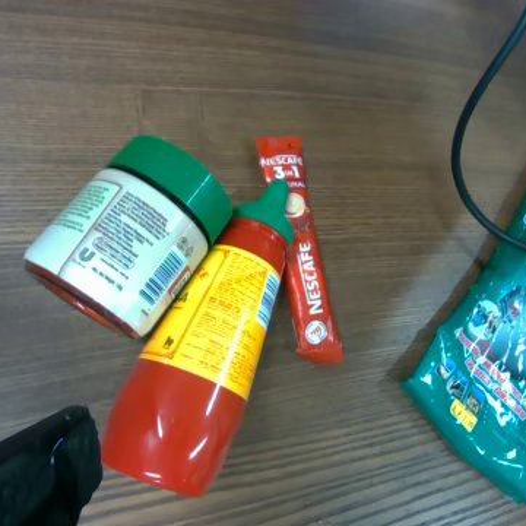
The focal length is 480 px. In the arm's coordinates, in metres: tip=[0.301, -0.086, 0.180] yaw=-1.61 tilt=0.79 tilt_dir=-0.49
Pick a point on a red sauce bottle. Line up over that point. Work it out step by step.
Red sauce bottle: pixel (174, 418)
Where the gripper would land: (204, 400)
Offset right in the image ≈ -0.013 m
Offset up in the image ≈ -0.008 m
Image right, in the arm's axes = (cos(yaw), sin(yaw)) = (cos(-1.61), sin(-1.61)) = (-0.039, -0.999)
Image up, in the arm's axes = (-sin(yaw), cos(yaw)) = (0.999, -0.039)
Move = offset right × image right + offset up × image up = -0.013 × (-0.039, -0.999) + (-0.008) × (0.999, -0.039) = (-0.007, 0.013) m
Target = tip + move = (0.301, -0.086) + (-0.007, 0.013) = (0.294, -0.073) m
Distance to move = √((-0.007)² + 0.013²) = 0.015 m
Already lined up (within 0.02 m)? 0.015 < 0.02, so yes
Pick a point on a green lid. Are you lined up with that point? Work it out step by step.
Green lid: pixel (148, 155)
Where the gripper would land: (204, 400)
Offset right in the image ≈ -0.035 m
Offset up in the image ≈ 0.113 m
Image right, in the arm's axes = (cos(yaw), sin(yaw)) = (cos(-1.61), sin(-1.61)) = (-0.039, -0.999)
Image up, in the arm's axes = (-sin(yaw), cos(yaw)) = (0.999, -0.039)
Move = offset right × image right + offset up × image up = -0.035 × (-0.039, -0.999) + 0.113 × (0.999, -0.039) = (0.114, 0.031) m
Target = tip + move = (0.301, -0.086) + (0.114, 0.031) = (0.415, -0.055) m
Distance to move = √(0.114² + 0.031²) = 0.118 m
Lined up (within 0.02 m)? 0.118 ≥ 0.02, so no
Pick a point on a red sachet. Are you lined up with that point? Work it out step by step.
Red sachet: pixel (278, 148)
Where the gripper would land: (204, 400)
Offset right in the image ≈ 0.045 m
Offset up in the image ≈ 0.159 m
Image right, in the arm's axes = (cos(yaw), sin(yaw)) = (cos(-1.61), sin(-1.61)) = (-0.039, -0.999)
Image up, in the arm's axes = (-sin(yaw), cos(yaw)) = (0.999, -0.039)
Move = offset right × image right + offset up × image up = 0.045 × (-0.039, -0.999) + 0.159 × (0.999, -0.039) = (0.157, -0.051) m
Target = tip + move = (0.301, -0.086) + (0.157, -0.051) = (0.458, -0.137) m
Distance to move = √(0.157² + (-0.051)²) = 0.165 m
Lined up (within 0.02 m)? 0.165 ≥ 0.02, so no
